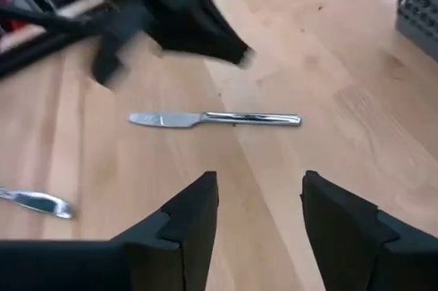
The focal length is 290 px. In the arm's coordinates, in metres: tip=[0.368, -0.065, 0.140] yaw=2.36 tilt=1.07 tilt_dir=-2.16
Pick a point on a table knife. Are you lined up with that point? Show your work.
Table knife: at (213, 119)
Where the gripper would land if it went straight down: (312, 269)
Error right in the image ≈ -0.081 m
Error up in the image ≈ 0.162 m
Image right, in the arm's axes = (cos(yaw), sin(yaw)) = (cos(2.36), sin(2.36)) = (-0.710, 0.704)
Image up, in the arm's axes = (-sin(yaw), cos(yaw)) = (-0.704, -0.710)
Move = error right · image right + error up · image up = -0.081 · (-0.710, 0.704) + 0.162 · (-0.704, -0.710) = (-0.057, -0.172) m
New position = tip + move = (0.368, -0.065) + (-0.057, -0.172) = (0.311, -0.237) m
Length of the move = √((-0.057)² + (-0.172)²) = 0.181 m
Lined up (within 0.02 m)? 0.181 ≥ 0.02, so no
